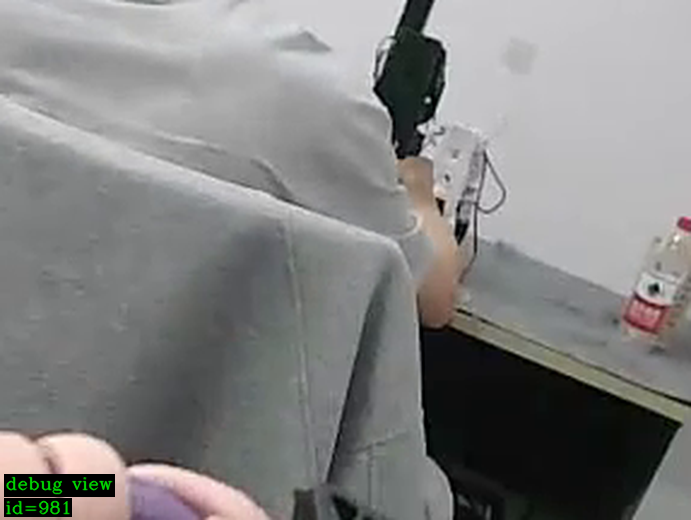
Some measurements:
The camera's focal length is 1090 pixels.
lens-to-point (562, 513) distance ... 178.5 centimeters
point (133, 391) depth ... 61.4 centimeters
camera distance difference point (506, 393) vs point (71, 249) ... 115.3 centimeters
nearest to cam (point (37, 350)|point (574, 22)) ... point (37, 350)
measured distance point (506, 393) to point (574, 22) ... 66.9 centimeters
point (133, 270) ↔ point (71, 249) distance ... 3.7 centimeters
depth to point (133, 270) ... 60.3 centimeters
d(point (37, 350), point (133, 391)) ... 5.8 centimeters
